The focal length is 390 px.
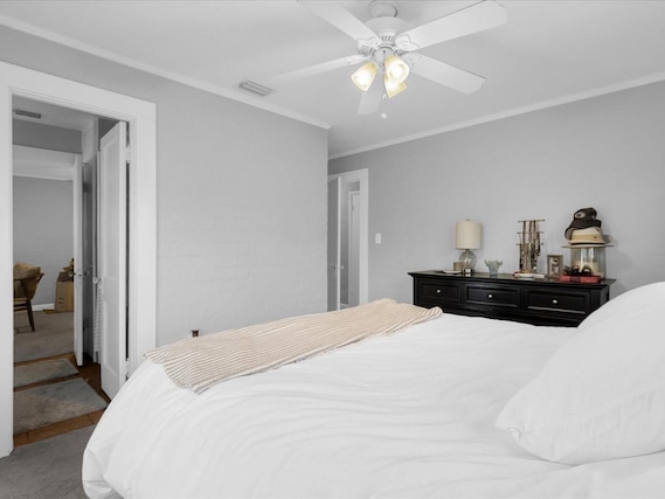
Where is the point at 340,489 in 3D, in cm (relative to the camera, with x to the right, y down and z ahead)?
(2, 48, 78)

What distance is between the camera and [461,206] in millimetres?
4083

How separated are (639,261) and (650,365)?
286 centimetres

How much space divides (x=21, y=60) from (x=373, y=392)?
2763 millimetres

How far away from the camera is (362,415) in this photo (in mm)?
1043

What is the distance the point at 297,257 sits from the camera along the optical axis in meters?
3.89

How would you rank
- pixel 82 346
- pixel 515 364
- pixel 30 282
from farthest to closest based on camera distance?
1. pixel 30 282
2. pixel 82 346
3. pixel 515 364

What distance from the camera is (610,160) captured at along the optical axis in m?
3.13

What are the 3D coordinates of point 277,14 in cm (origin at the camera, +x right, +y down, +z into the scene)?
(-31, -131, 220)

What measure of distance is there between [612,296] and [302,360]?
288 centimetres

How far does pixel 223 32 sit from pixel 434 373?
2275mm

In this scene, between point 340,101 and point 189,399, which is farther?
point 340,101

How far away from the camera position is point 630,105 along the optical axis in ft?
9.91

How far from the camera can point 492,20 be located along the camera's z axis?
1.62 metres

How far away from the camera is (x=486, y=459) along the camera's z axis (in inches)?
32.1

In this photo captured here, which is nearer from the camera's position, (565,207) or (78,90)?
(78,90)

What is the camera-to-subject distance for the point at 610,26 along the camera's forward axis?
2.25 metres

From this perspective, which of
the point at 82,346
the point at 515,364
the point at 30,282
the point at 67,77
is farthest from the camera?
the point at 30,282

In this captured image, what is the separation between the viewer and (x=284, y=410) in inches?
41.9

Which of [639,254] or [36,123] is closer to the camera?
[639,254]

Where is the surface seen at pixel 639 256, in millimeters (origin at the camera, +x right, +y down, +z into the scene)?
(2383, 54, 2980)

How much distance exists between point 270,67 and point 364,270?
2.84m

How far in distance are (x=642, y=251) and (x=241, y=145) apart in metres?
3.35
